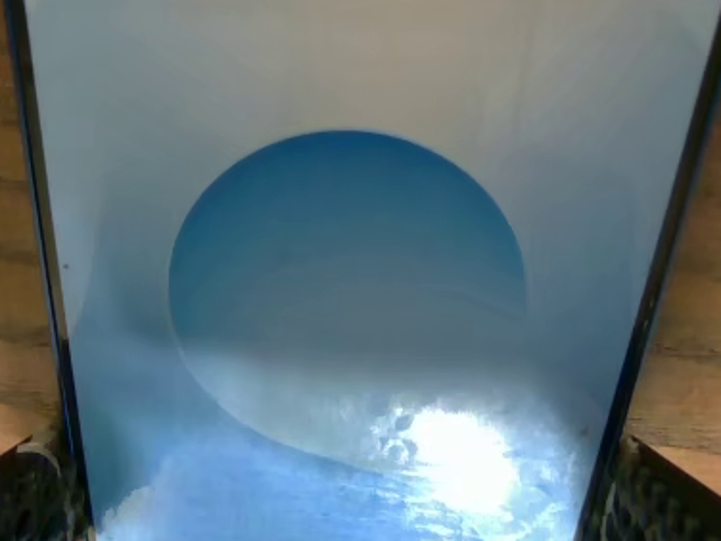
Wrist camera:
> How far into the scene is the point at <604, 2>, counting from the camera? Roughly is fine.
It's roughly 63 mm from the lens.
> distance camera the point at <6, 323>
Roughly is fine.
Looks like 86 mm.
> What's the distance to the point at <355, 137> from the camera position? Roughly is fine.
69 mm, roughly.
